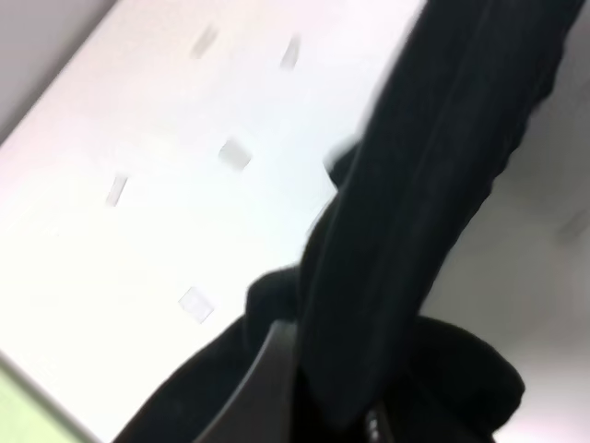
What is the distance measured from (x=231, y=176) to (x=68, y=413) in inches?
9.14

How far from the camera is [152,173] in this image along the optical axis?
0.511 meters

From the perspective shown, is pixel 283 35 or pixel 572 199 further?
pixel 283 35

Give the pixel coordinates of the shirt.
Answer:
[433, 166]

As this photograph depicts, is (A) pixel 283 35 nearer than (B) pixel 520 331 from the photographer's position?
No

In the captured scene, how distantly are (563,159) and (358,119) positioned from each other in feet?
0.545

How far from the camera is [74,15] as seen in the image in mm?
528

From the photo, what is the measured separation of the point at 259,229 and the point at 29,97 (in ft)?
0.868

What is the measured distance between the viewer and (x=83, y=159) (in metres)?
0.531

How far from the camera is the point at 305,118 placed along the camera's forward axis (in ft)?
1.637

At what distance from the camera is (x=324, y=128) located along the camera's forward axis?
19.33 inches

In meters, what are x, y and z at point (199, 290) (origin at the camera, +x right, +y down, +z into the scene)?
(-0.079, 0.060, 0.465)

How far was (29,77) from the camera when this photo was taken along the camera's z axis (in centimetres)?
52.7

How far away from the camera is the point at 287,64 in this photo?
0.523 meters

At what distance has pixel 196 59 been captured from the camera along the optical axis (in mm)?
544

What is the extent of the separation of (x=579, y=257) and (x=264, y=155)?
262mm

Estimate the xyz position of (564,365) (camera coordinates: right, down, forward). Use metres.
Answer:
(0.186, 0.101, 0.390)
